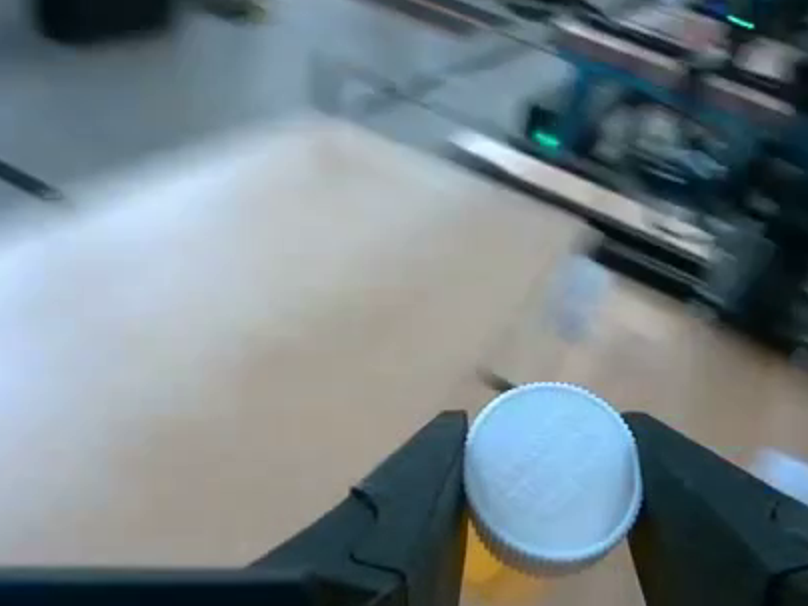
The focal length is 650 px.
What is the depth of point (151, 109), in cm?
253.2
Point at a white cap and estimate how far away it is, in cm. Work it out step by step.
Pixel: (549, 475)
Opposite edges: (549, 382), (557, 566)
Apparent span = sqrt((557 - 549)^2 + (566 - 382)^2) = 184 px
Actual span: about 2.7 cm
Distance = focal length * actual span / apparent span = 650 * 2.7 / 184 = 9.5 cm
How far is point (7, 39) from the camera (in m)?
2.704
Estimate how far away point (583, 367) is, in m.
0.529
